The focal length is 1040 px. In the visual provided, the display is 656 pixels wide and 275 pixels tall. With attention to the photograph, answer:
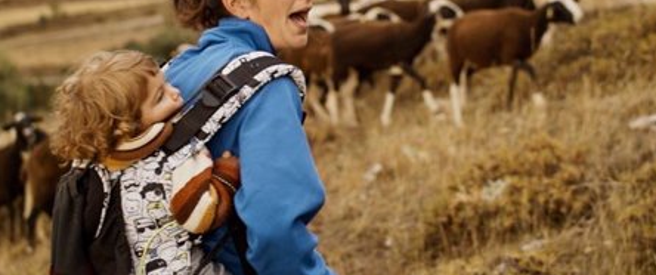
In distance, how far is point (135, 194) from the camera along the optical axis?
2692mm

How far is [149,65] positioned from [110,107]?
6.2 inches

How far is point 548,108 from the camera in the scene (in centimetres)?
924

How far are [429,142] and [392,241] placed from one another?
236 cm

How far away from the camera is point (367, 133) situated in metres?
10.8

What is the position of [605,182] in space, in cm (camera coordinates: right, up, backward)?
(173, -28, -646)

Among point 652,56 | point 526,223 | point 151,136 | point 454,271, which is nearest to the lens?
point 151,136

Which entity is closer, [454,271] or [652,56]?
[454,271]

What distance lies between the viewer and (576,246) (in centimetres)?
574

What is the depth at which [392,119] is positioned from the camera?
37.3 feet

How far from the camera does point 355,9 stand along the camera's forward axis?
14.6 m

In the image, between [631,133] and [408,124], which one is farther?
[408,124]

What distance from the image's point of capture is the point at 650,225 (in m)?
5.41

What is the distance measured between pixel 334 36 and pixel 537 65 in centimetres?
221

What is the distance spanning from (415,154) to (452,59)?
7.60 ft

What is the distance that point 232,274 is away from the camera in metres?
2.77

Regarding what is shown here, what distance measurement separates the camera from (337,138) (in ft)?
36.1

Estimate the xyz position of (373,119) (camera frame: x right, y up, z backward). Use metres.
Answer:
(0.51, 0.21, -11.73)

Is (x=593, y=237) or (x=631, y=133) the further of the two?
(x=631, y=133)

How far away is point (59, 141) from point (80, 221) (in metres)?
0.21

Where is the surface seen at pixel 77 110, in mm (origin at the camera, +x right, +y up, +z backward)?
(-642, 70, -2665)

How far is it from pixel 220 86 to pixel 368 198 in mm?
5124

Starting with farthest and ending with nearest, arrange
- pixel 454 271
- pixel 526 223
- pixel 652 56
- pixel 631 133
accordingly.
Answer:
pixel 652 56, pixel 631 133, pixel 526 223, pixel 454 271
